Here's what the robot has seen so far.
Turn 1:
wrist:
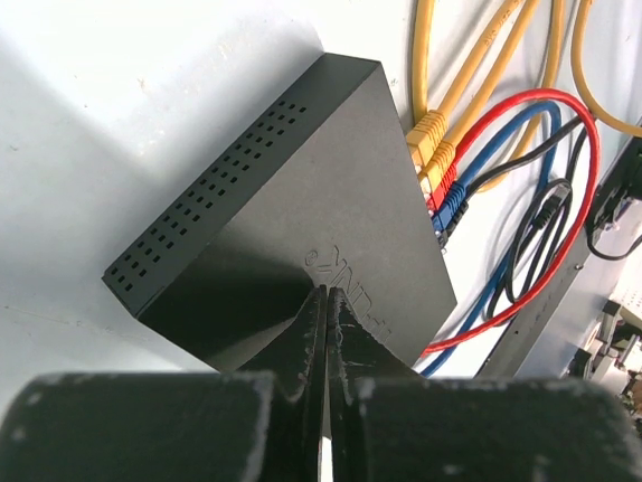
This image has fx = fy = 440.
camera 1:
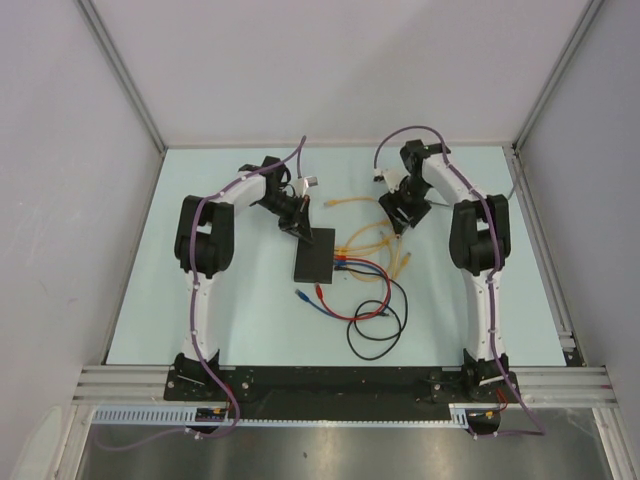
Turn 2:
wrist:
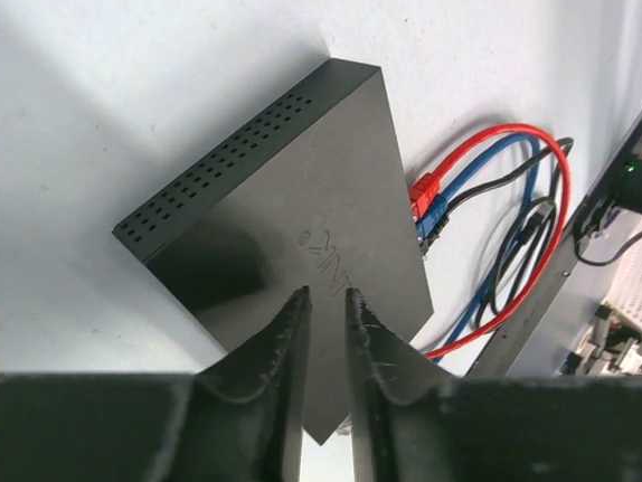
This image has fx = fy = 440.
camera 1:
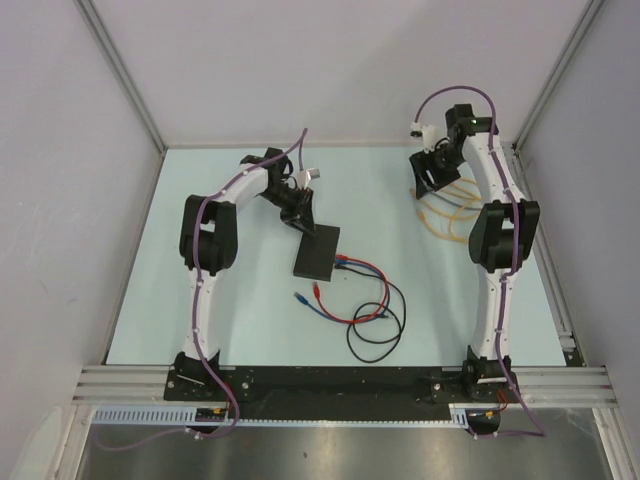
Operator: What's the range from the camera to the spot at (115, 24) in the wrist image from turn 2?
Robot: approximately 0.108 m
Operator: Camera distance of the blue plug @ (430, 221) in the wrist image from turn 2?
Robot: approximately 0.224 m
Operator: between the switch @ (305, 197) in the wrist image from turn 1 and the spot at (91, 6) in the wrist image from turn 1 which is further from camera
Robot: the switch @ (305, 197) in the wrist image from turn 1
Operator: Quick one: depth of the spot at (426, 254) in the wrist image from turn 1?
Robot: approximately 0.200 m
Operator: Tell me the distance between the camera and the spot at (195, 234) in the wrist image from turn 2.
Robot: approximately 0.119 m
